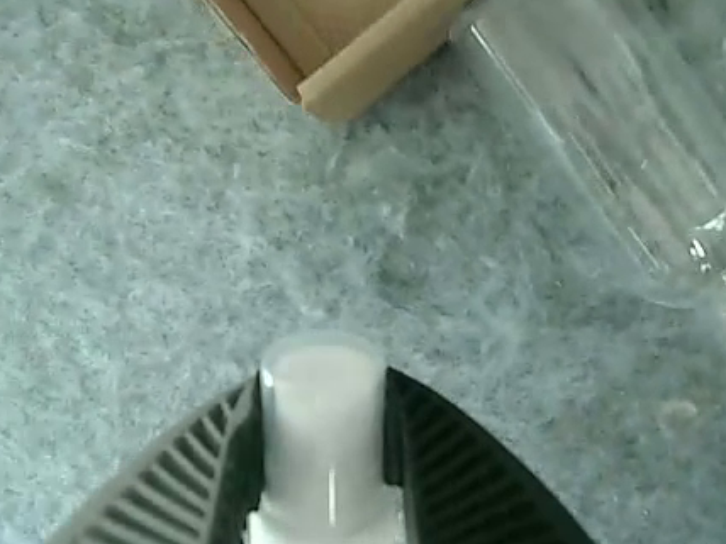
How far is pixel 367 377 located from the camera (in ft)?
0.399

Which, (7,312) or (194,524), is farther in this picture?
(7,312)

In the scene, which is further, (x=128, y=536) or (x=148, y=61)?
(x=148, y=61)

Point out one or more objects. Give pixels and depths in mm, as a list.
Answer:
- cardboard box (338, 4): 234 mm

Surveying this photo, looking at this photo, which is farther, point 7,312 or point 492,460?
point 7,312

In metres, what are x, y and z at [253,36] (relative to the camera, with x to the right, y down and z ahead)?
(-0.028, -0.061, 0.203)

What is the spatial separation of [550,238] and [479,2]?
2.78 inches

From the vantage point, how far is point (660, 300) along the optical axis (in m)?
0.221

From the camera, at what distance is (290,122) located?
0.782ft

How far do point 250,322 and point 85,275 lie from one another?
58mm

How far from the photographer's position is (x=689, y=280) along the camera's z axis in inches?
8.65

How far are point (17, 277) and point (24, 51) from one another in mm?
73

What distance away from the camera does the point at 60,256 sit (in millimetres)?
254

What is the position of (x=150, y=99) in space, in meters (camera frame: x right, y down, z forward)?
(-0.067, -0.055, 0.246)

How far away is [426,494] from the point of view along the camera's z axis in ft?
0.332

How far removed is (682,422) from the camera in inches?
8.72

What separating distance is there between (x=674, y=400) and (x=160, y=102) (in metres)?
0.181

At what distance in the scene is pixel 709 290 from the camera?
0.219m
